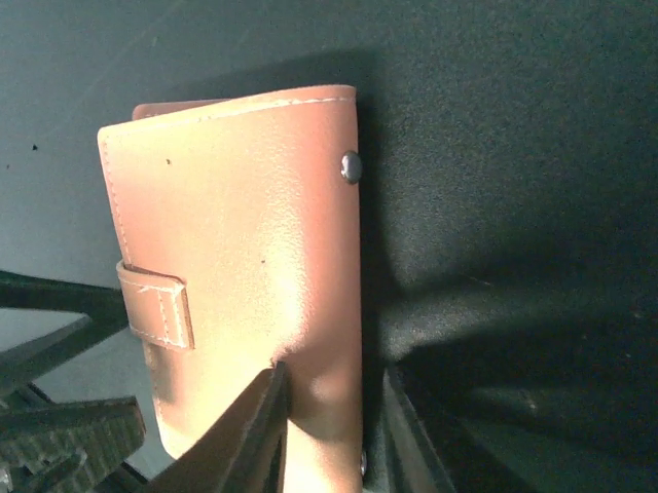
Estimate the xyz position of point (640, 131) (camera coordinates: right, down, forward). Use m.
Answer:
(0.048, -0.018, 0.061)

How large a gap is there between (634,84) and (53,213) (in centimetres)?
21.8

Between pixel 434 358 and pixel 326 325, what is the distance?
1.02 inches

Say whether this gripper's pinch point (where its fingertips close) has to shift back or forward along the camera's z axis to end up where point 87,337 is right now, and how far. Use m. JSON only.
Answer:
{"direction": "forward", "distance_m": 0.060}

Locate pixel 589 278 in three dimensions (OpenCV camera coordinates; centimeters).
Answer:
(4.6, 0.5, 6.9)

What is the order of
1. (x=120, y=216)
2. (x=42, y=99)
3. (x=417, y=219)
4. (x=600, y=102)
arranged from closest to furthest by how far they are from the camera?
1. (x=600, y=102)
2. (x=417, y=219)
3. (x=120, y=216)
4. (x=42, y=99)

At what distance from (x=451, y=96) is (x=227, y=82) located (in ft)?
0.204

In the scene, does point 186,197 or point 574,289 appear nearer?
point 574,289

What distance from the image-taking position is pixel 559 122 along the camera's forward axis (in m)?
0.067

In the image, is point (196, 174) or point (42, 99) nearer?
point (196, 174)

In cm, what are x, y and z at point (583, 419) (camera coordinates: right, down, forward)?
(4.8, 3.2, 7.4)

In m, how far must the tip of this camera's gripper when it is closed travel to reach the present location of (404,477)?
0.027

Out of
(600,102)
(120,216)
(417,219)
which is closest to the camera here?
(600,102)

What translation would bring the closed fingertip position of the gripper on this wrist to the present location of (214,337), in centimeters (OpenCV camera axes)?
(-3.1, -1.1, 0.6)

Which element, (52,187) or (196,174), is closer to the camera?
(196,174)

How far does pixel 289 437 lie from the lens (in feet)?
0.313

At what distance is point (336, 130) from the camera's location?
0.247 feet

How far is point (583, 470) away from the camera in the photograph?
7.5 cm

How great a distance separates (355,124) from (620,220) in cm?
4.9

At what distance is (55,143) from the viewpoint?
0.174m

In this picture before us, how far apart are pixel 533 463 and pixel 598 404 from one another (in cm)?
1.9

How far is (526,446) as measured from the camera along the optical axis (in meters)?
0.081

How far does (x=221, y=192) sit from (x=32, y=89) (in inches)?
6.00

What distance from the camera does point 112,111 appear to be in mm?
144

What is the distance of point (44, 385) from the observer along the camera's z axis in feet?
0.795

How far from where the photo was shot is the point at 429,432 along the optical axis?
2.38 inches

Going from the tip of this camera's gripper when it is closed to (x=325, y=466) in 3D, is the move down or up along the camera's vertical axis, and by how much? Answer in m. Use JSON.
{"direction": "down", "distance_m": 0.018}
